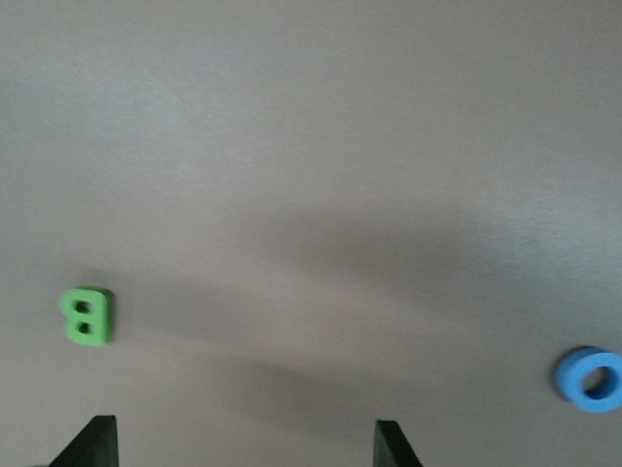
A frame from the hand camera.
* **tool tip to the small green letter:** 130 mm
